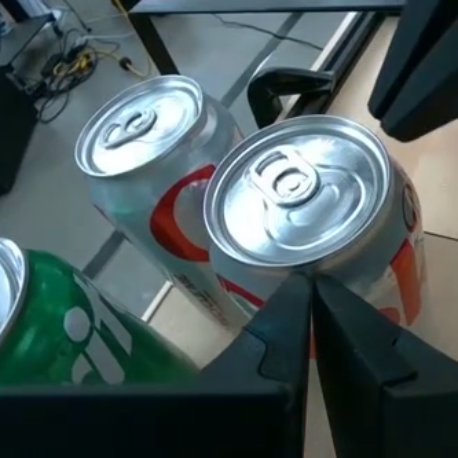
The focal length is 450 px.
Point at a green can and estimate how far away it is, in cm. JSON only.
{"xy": [7, 321], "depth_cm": 12.7}
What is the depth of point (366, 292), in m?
0.11
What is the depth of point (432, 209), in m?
0.30
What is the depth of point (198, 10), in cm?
18.3
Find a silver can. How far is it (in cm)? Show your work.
Pixel: (312, 209)
Edges: (204, 203), (421, 226)
Size in the image = √((421 − 204)² + (226 − 203)²) = 218 px
True size ≈ 6.1 cm
Depth = focal length × true size / size in the image = 450 × 6.1 / 218 = 12.6 cm
